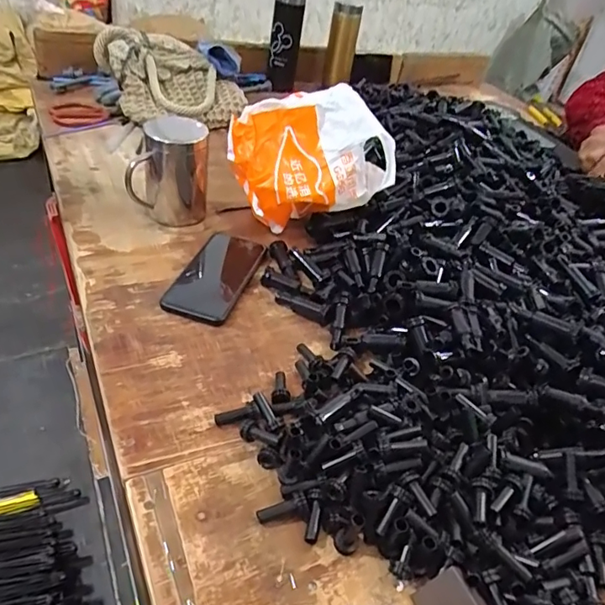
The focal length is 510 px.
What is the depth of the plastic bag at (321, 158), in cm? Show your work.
Opposite edges: (236, 180), (385, 129)
Real span ≈ 20.7 cm
Span in the image = sqrt((385 - 236)^2 + (180 - 129)^2) = 157 px
Depth = focal length * real span / span in the image = 510 * 20.7 / 157 = 67.2 cm
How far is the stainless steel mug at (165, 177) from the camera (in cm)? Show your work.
Opposite edges: (166, 114), (166, 226)
Real span ≈ 14.9 cm
Span in the image = 226 - 114 = 112 px
Depth = focal length * real span / span in the image = 510 * 14.9 / 112 = 67.8 cm
